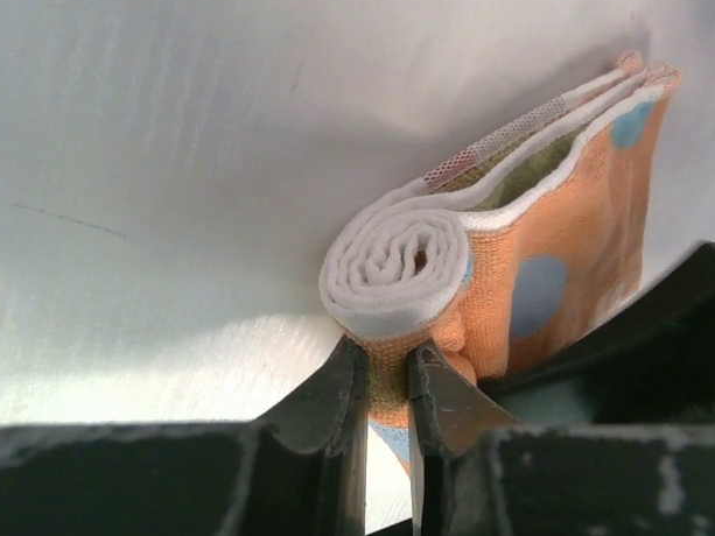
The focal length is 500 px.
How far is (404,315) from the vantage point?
0.414 ft

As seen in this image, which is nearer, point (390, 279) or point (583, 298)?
point (390, 279)

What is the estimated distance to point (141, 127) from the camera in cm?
10.1

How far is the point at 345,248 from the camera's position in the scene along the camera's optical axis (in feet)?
0.453

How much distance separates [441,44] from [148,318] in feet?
0.334

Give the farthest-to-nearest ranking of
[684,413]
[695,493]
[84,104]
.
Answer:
[684,413]
[84,104]
[695,493]

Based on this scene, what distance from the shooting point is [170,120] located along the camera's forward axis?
0.340 ft

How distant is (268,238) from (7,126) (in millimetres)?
58

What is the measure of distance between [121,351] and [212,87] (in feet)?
0.213

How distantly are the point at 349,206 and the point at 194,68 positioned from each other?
0.179 feet

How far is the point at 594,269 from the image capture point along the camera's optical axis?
0.194 meters

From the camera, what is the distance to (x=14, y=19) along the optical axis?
83mm

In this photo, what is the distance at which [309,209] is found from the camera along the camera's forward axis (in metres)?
0.134

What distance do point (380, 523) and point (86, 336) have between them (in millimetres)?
197

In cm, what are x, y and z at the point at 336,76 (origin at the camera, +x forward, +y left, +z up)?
(12.0, 0.5, 4.5)

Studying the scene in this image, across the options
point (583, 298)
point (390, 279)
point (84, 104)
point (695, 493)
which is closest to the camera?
point (695, 493)

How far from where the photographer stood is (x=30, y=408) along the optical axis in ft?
0.384

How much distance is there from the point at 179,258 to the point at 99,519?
9.4cm

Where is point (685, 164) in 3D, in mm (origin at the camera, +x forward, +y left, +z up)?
(264, -182, 57)

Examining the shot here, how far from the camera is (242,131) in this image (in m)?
0.113

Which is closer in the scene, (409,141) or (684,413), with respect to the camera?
(409,141)

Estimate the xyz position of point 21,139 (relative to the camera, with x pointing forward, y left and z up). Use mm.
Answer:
(91, 58, 22)

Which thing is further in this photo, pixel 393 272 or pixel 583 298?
pixel 583 298
